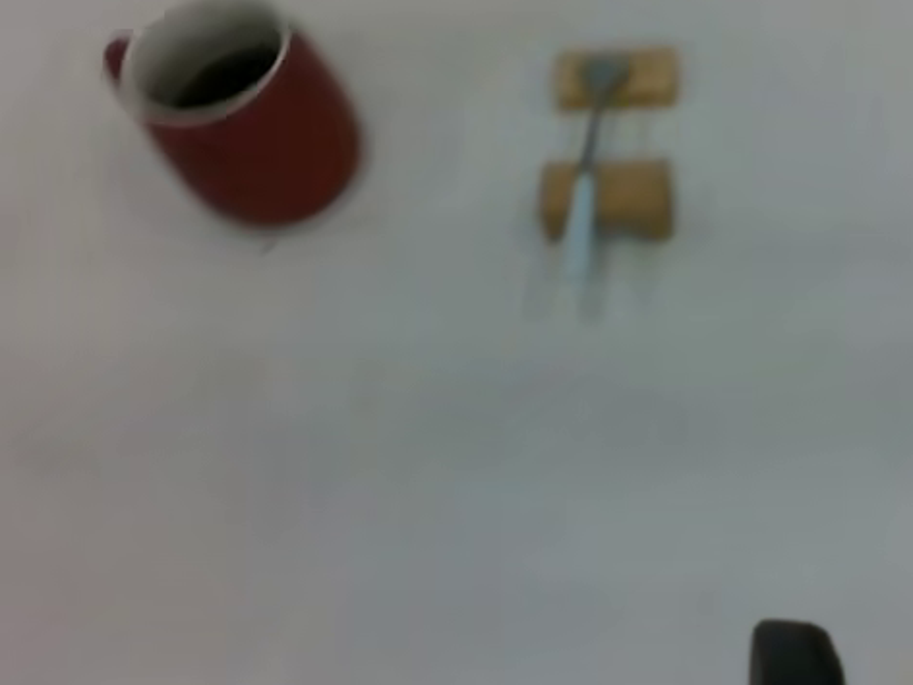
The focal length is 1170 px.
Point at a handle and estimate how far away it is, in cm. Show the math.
Location: (579, 235)
Opposite edges: (574, 279), (585, 171)
Span in the image = sqrt((585 - 574)^2 + (279 - 171)^2) = 109 px
True span: about 5.0 cm
Distance from the camera = focal length * true span / span in the image = 1170 * 5.0 / 109 = 53.7 cm
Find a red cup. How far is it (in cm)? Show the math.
Location: (256, 165)
Opposite edges: (171, 161), (313, 48)
Span in the image = sqrt((313 - 171)^2 + (161 - 48)^2) = 181 px
True span: about 8.2 cm
Distance from the camera = focal length * true span / span in the image = 1170 * 8.2 / 181 = 53.0 cm
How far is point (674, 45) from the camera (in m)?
0.60
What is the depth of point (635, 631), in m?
0.47
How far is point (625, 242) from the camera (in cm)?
55.1
